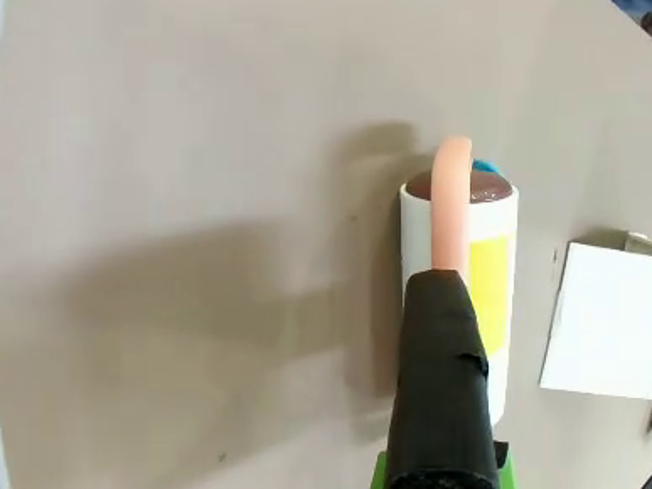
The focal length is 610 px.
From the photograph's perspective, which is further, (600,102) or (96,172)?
(600,102)

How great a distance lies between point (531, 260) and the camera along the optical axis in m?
0.338

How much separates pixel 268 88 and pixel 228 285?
0.207 feet

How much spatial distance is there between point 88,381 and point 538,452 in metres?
0.367

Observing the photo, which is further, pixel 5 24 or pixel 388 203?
pixel 388 203

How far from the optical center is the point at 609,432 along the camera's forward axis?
56.9 centimetres

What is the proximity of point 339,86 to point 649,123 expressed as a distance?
0.358 metres

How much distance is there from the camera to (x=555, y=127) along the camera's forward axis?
0.327m

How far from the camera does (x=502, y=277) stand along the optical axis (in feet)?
0.716

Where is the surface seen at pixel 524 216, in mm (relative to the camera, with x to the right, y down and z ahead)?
(108, -16, 322)

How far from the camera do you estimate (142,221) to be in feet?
0.546

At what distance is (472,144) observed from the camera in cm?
27.1

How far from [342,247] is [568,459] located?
382 mm

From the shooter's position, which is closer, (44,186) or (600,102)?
(44,186)

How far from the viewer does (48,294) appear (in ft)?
0.493

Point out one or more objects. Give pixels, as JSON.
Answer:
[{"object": "lint roller", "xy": [469, 257]}]

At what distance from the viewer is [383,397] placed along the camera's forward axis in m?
0.265

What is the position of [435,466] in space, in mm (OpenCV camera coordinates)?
(18, 37, 95)
